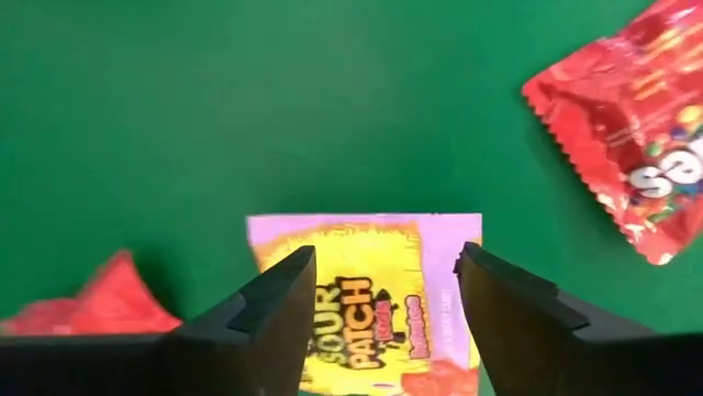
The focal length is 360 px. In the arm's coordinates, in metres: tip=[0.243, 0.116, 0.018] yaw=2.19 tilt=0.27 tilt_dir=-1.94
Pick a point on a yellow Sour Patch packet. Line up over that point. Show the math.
Yellow Sour Patch packet: at (368, 297)
Going straight down, the gripper lands at: (395, 244)
Gap right in the image ≈ -0.009 m
Gap up in the image ≈ -0.019 m
Image right, in the arm's axes = (cos(yaw), sin(yaw)) = (cos(2.19), sin(2.19)) = (-0.580, 0.814)
Image up, in the arm's axes = (-sin(yaw), cos(yaw)) = (-0.814, -0.580)
Move = gap right × image right + gap up × image up = -0.009 × (-0.580, 0.814) + (-0.019) × (-0.814, -0.580) = (0.021, 0.004) m
New position = tip + move = (0.243, 0.116) + (0.021, 0.004) = (0.264, 0.120) m
Length of the move = √(0.021² + 0.004²) = 0.021 m
Lined up before moving (within 0.02 m)? 0.021 ≥ 0.02, so no
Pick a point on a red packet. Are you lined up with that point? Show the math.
Red packet: at (632, 144)
Going straight down, the gripper lands at: (395, 244)
Gap right in the image ≈ 0.076 m
Gap up in the image ≈ 0.034 m
Image right, in the arm's axes = (cos(yaw), sin(yaw)) = (cos(2.19), sin(2.19)) = (-0.580, 0.814)
Image up, in the arm's axes = (-sin(yaw), cos(yaw)) = (-0.814, -0.580)
Move = gap right × image right + gap up × image up = 0.076 × (-0.580, 0.814) + 0.034 × (-0.814, -0.580) = (-0.072, 0.042) m
New position = tip + move = (0.243, 0.116) + (-0.072, 0.042) = (0.171, 0.158) m
Length of the move = √((-0.072)² + 0.042²) = 0.083 m
Lined up (within 0.02 m)? 0.083 ≥ 0.02, so no
